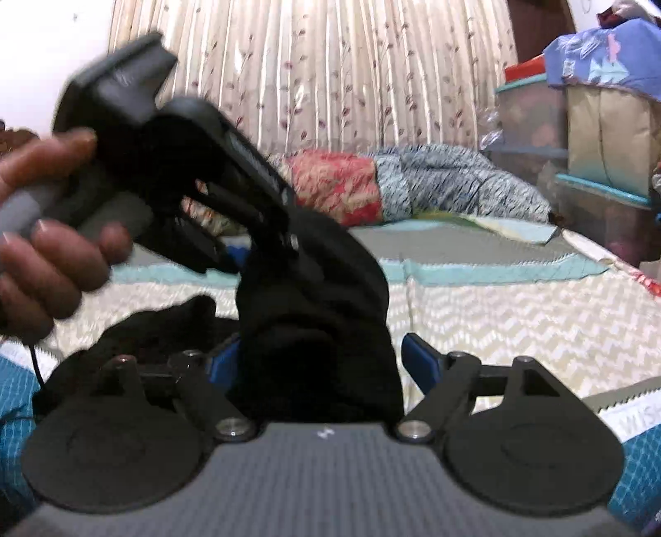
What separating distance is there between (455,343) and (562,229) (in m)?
0.537

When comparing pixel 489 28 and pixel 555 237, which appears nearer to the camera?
pixel 555 237

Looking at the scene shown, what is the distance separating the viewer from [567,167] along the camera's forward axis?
0.657m

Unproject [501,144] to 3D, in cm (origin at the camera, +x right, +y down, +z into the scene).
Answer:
(77.0, -52.6, 110.4)

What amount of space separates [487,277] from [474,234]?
0.201 metres

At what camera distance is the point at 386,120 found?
1210 mm

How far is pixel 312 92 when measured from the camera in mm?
1188

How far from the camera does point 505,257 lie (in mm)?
500

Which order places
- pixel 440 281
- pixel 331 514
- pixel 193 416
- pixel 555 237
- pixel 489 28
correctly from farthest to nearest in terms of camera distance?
pixel 489 28
pixel 555 237
pixel 440 281
pixel 193 416
pixel 331 514

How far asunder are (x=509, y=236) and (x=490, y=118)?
891mm

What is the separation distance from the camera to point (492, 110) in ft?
3.657

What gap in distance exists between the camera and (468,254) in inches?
21.12

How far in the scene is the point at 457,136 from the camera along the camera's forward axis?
1.199 m

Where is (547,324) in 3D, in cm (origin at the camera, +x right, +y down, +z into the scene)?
(27.1, 7.2, 29.7)

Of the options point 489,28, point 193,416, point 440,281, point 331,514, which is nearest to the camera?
point 331,514

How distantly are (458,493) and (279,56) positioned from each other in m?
1.487

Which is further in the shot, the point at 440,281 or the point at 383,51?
the point at 383,51

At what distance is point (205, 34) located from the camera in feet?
3.675

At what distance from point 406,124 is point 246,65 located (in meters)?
0.776

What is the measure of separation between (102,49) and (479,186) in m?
1.983

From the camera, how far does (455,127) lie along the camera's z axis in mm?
1183

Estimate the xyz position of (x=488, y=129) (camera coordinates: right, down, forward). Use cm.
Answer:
(74.2, -61.3, 114.9)

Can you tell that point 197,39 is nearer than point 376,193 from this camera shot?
No
